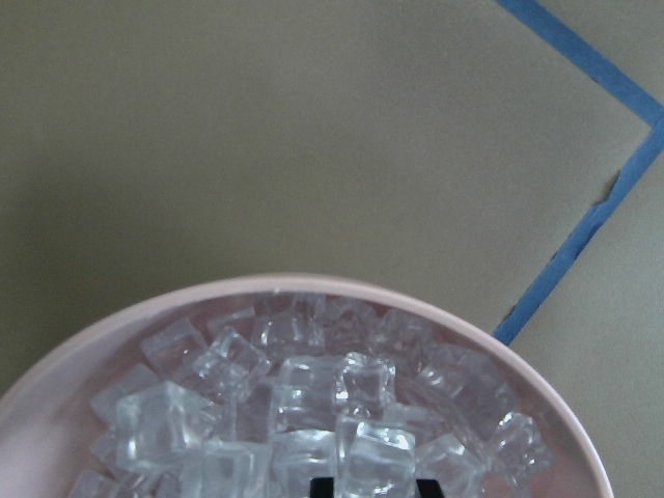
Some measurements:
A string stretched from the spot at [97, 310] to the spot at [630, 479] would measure 11 in.
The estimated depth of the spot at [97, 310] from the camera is 9 in.
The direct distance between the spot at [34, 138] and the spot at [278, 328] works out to 5 in.
